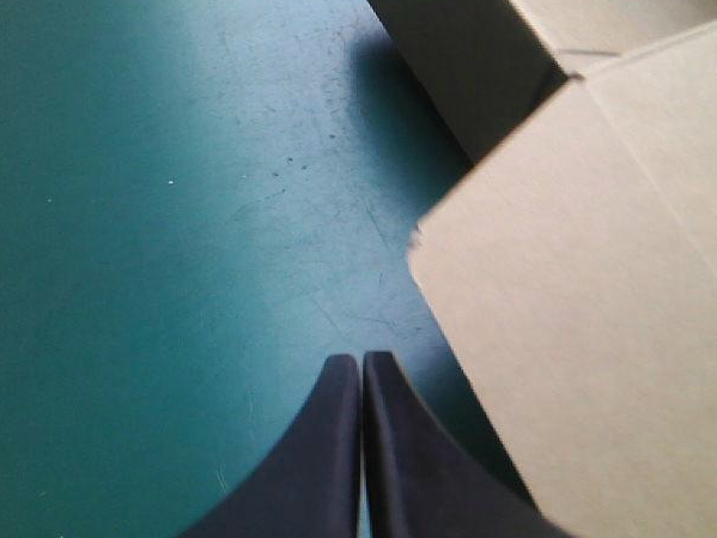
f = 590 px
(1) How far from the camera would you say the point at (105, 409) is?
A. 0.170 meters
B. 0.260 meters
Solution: B
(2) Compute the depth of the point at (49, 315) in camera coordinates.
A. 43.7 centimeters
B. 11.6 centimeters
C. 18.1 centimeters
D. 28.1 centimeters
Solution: D
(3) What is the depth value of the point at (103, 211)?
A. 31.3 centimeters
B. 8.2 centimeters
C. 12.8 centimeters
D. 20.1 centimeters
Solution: A
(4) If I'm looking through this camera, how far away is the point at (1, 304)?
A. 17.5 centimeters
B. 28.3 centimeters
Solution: B
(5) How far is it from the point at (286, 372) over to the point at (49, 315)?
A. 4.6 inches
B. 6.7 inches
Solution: A
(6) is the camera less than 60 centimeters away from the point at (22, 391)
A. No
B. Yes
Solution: B
